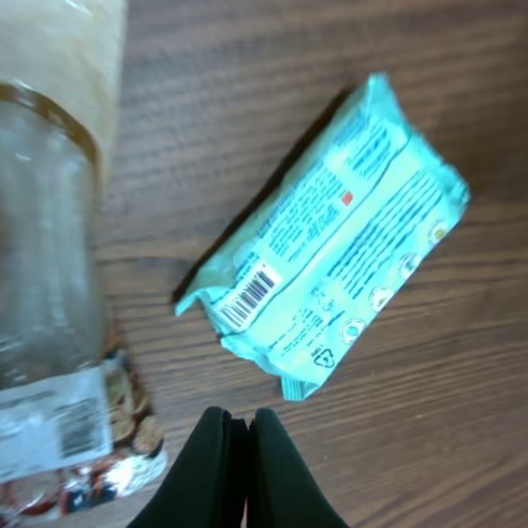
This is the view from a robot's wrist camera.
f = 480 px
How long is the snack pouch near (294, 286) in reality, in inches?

4.8 inches

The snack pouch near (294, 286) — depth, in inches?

7.7 inches

